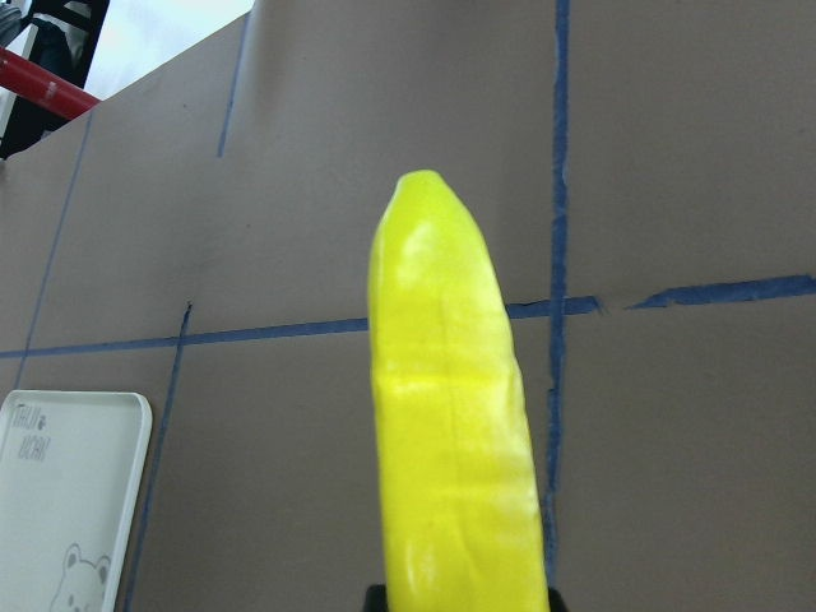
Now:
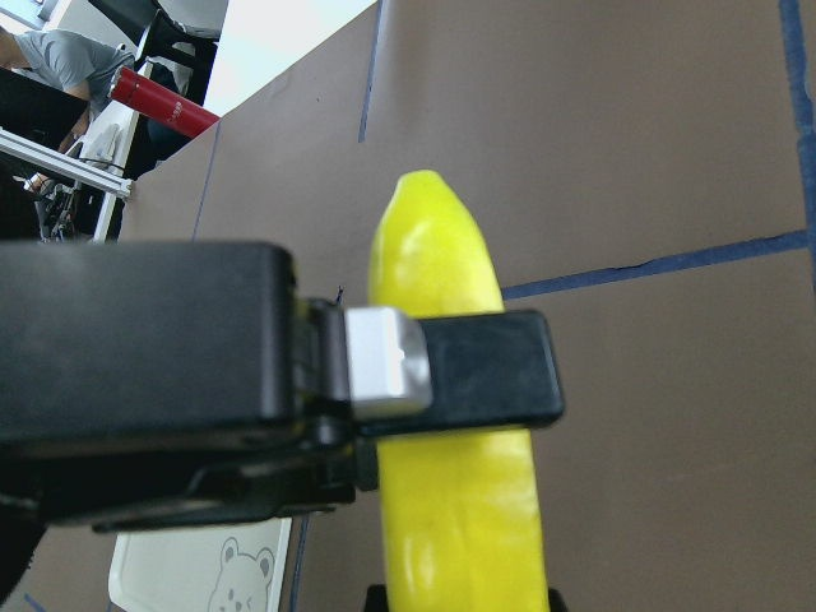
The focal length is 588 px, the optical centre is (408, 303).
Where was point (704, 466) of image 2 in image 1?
hidden
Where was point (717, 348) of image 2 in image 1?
hidden
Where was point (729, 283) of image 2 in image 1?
hidden
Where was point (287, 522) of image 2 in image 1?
[125, 531]
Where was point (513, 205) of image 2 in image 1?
[340, 243]
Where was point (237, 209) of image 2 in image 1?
[102, 208]
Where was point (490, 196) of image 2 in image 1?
[322, 232]
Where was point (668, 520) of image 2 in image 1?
hidden
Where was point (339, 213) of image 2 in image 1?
[194, 227]
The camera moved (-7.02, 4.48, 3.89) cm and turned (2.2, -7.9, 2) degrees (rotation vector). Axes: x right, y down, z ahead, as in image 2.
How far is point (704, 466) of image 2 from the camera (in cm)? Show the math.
Same point in image 1: hidden, so can't triangulate
Depth ≈ 30.3 cm
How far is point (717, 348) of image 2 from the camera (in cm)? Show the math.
Same point in image 1: hidden, so can't triangulate
Depth ≈ 31.4 cm
